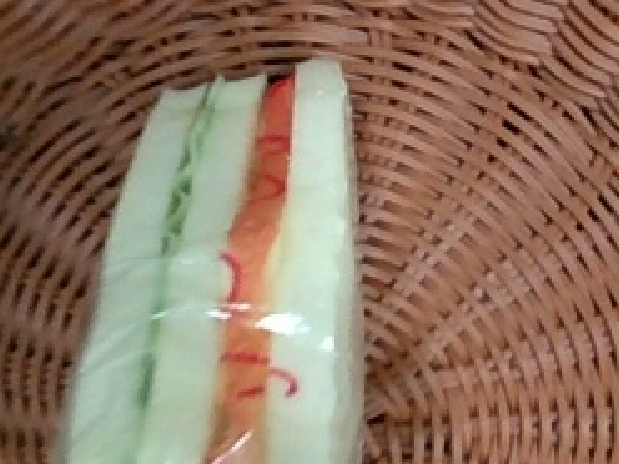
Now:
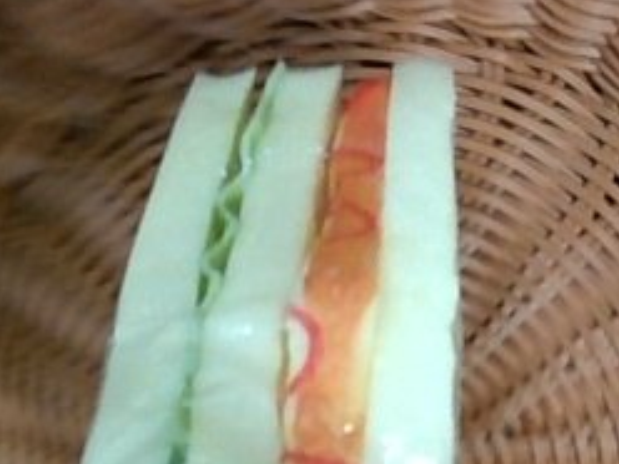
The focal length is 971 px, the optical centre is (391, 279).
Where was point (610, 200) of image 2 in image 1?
[502, 143]
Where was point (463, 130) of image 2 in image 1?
[360, 96]
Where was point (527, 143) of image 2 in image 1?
[421, 100]
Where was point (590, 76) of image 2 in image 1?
[469, 33]
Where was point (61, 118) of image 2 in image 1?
out of view
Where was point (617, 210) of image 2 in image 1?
[510, 152]
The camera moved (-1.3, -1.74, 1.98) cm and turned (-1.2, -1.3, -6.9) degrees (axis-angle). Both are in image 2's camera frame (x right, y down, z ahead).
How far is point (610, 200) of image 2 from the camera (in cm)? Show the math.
Match in image 1: (502, 143)
Lens distortion: small
With the camera's turn undone = (502, 143) rotated by (1.2, 1.3, 6.9) degrees = (542, 138)
Shift in x = 542 - 610 = -68 px
Pixels from centre = 542 - 391 = 151 px
Depth = (focal length × move right - pixels from centre × move ahead) / shift = (971 × (-1.3) - 151 × 1.98) / (-68) = (-1262.3 - 298.98) / (-68) = -1561.28 / (-68) = 23.0 cm
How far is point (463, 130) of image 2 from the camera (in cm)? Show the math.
Match in image 1: (360, 96)
Lens distortion: small
With the camera's turn undone = (360, 96) rotated by (1.2, 1.3, 6.9) degrees = (405, 74)
Shift in x = 405 - 463 = -58 px
Pixels from centre = 405 - 391 = 14 px
Depth = (focal length × move right - pixels from centre × move ahead) / shift = (971 × (-1.3) - 14 × 1.98) / (-58) = (-1262.3 - 27.72) / (-58) = -1290.02 / (-58) = 22.2 cm
